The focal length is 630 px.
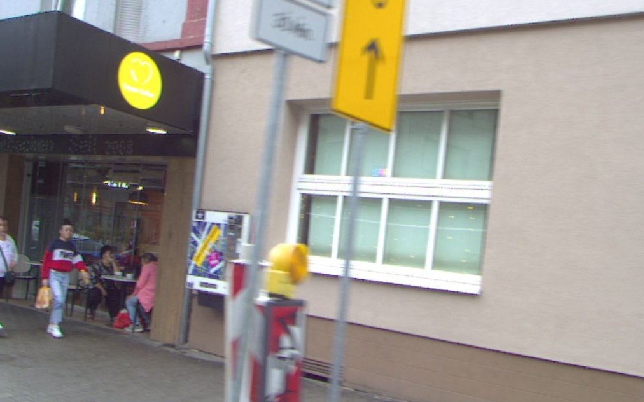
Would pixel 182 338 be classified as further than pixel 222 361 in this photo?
Yes

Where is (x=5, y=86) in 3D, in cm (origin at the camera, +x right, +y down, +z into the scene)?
(-360, -124, 741)

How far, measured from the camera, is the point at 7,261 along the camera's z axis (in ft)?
28.3

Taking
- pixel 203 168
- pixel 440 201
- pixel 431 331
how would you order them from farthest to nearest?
pixel 203 168 → pixel 440 201 → pixel 431 331

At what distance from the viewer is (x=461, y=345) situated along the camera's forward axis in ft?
21.2

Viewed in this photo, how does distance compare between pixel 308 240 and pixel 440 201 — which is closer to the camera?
pixel 440 201

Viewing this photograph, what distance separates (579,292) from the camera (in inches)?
231

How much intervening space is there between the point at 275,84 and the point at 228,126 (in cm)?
585

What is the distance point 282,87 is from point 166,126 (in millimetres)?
5942

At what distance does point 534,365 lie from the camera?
6.01m

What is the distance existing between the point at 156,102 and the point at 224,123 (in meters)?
0.94

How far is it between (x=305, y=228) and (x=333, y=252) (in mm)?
875

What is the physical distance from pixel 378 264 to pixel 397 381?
1.41 m

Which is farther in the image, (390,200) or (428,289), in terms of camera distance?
(390,200)

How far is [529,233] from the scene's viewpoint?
20.4ft

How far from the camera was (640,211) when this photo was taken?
568cm

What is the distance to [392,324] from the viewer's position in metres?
6.89

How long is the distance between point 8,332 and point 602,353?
7.62m

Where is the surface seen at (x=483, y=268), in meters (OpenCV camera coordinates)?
(1.67, 0.68, 6.45)

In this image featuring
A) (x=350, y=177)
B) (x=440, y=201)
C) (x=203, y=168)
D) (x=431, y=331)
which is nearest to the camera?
(x=431, y=331)

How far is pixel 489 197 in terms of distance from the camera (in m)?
6.86

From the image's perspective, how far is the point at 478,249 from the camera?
7.00 meters

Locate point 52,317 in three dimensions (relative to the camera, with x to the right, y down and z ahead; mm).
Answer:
(-3784, 1578, 8754)
